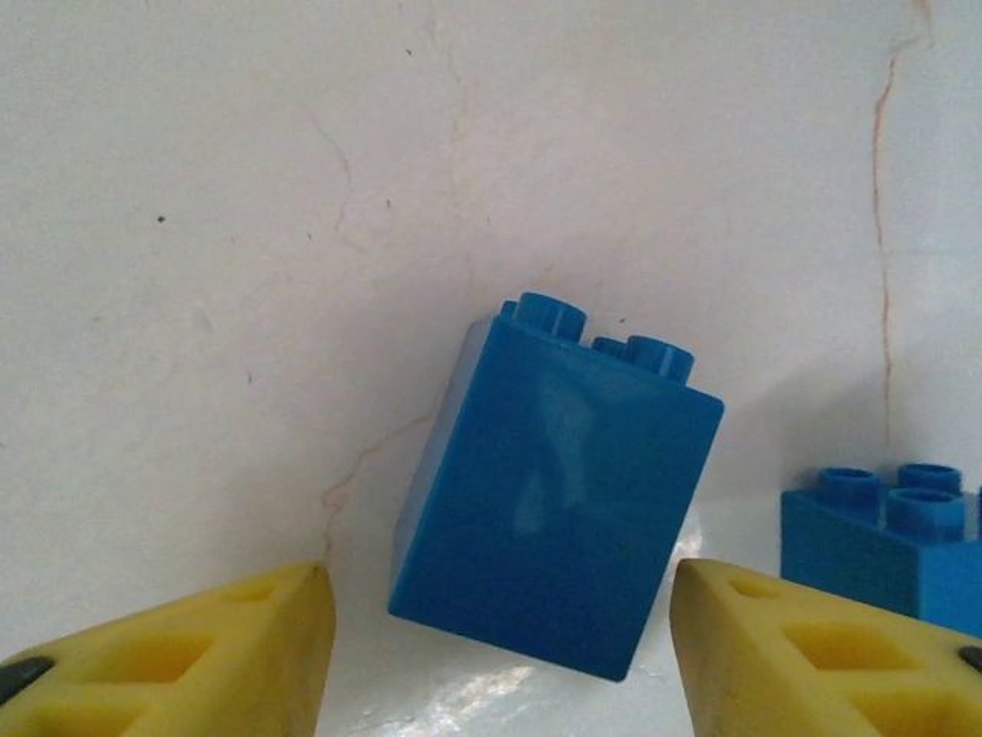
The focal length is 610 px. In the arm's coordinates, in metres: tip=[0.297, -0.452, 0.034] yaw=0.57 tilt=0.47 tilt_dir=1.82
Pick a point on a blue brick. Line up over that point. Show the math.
Blue brick: at (568, 449)
Where the gripper would land: (501, 592)
Offset right in the image ≈ 0.006 m
Offset up in the image ≈ 0.025 m
Image right, in the arm's axes = (cos(yaw), sin(yaw)) = (cos(0.57), sin(0.57)) = (0.842, 0.540)
Image up, in the arm's axes = (-sin(yaw), cos(yaw)) = (-0.540, 0.842)
Move = offset right × image right + offset up × image up = 0.006 × (0.842, 0.540) + 0.025 × (-0.540, 0.842) = (-0.008, 0.024) m
New position = tip + move = (0.297, -0.452) + (-0.008, 0.024) = (0.289, -0.428) m
Distance to move = √((-0.008)² + 0.024²) = 0.025 m
Lined up to begin with (within 0.02 m)? 0.025 ≥ 0.02, so no
